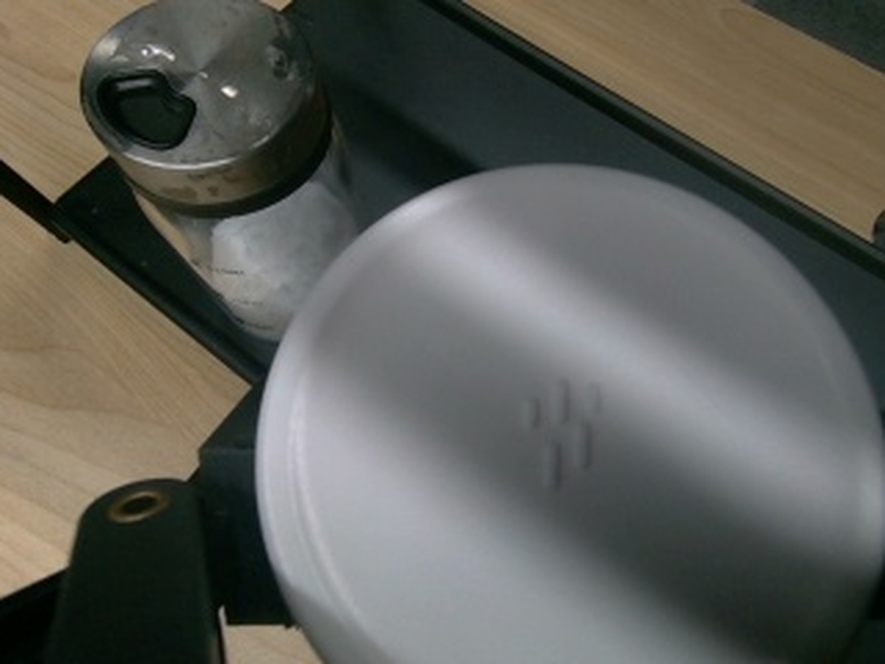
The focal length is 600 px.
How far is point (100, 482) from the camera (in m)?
0.223
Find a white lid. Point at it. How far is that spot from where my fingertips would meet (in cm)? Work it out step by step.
Where the fingertips would meet: at (525, 366), depth ≈ 11.2 cm
White lid: at (573, 471), depth ≈ 6.9 cm
Forward = object depth − fingertip depth = 6.9 − 11.2 = -4.3 cm
Right of the fingertips ≈ 0.2 cm
Down from the fingertips ≈ 0.9 cm
Distance = √(forward² + right² + down²) = √((-4.3)² + 0.2² + 0.9²) = 4.4 cm
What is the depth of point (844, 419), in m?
0.071
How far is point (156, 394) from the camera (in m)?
0.235
